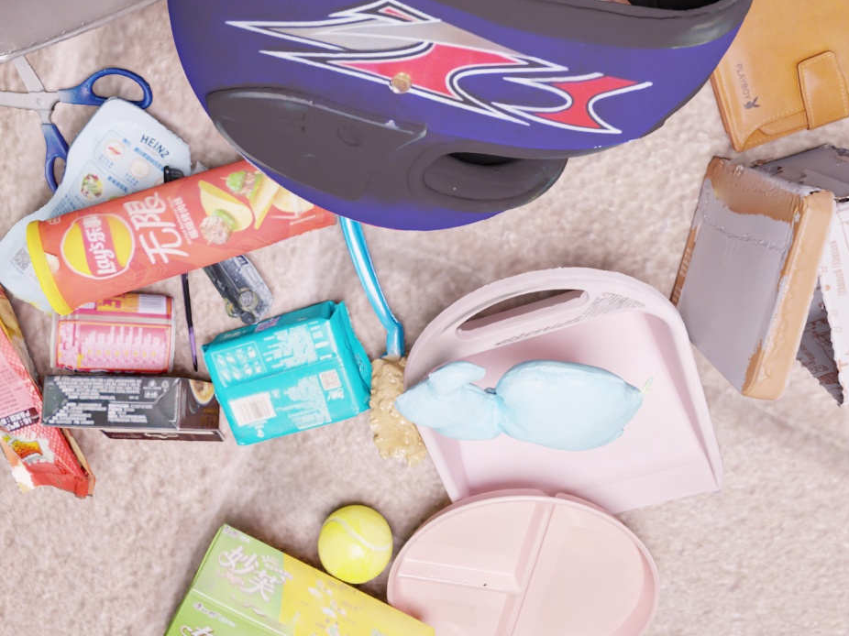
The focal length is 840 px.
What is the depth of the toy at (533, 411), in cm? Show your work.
Edge pixels: (405, 390), (637, 413)
True span parallel to the image plane ≈ 15.8 cm
Span in pixels = √((637 - 405)² + (413 - 390)²) = 233 px
Depth = focal length × true span / span in pixels = 840 × 15.8 / 233 = 57.0 cm
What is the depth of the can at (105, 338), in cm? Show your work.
Edge pixels: (51, 332), (174, 334)
True span parallel to the image plane ≈ 10.0 cm
Span in pixels = √((174 - 51)² + (334 - 332)²) = 123 px
Depth = focal length × true span / span in pixels = 840 × 10.0 / 123 = 68.3 cm
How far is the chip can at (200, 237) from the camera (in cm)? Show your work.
Edge pixels: (50, 307), (331, 213)
True span parallel to the image plane ≈ 22.0 cm
Span in pixels = √((331 - 50)² + (307 - 213)²) = 296 px
Depth = focal length × true span / span in pixels = 840 × 22.0 / 296 = 62.4 cm
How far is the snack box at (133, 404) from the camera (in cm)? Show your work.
Edge pixels: (43, 405), (220, 409)
True span parallel to the image plane ≈ 14.8 cm
Span in pixels = √((220 - 43)² + (409 - 405)²) = 177 px
Depth = focal length × true span / span in pixels = 840 × 14.8 / 177 = 70.2 cm
